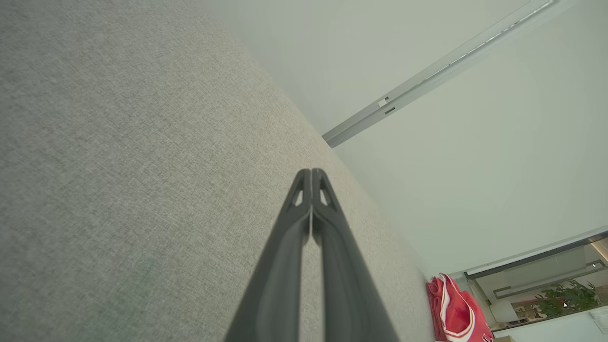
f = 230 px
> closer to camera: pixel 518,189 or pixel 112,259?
pixel 112,259
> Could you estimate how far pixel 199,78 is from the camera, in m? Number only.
0.230
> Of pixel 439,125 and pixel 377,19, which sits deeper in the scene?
pixel 439,125
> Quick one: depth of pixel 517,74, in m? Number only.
0.574
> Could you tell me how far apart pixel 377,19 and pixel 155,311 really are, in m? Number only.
0.656
